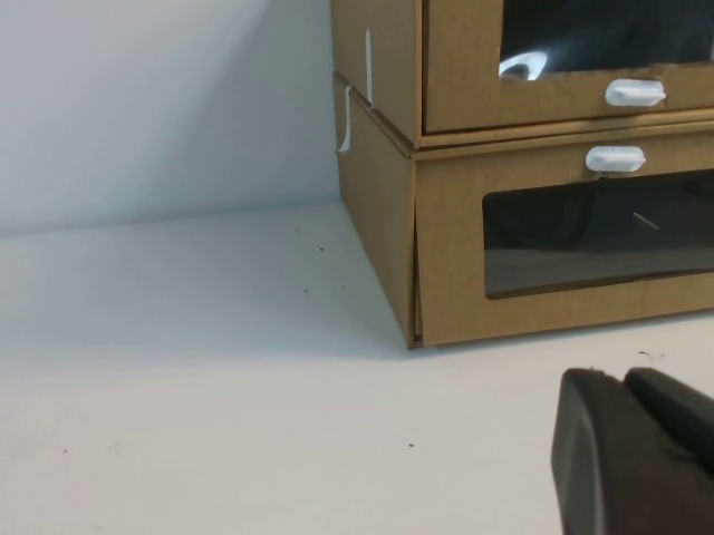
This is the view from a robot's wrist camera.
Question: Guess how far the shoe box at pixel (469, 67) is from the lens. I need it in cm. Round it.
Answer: About 41 cm.

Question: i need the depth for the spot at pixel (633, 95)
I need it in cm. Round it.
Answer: About 42 cm.

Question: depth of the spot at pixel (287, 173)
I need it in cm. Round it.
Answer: About 77 cm.

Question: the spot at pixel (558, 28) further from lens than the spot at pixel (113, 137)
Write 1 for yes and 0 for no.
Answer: 0

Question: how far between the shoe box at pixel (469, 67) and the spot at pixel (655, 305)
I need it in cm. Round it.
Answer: About 23 cm.

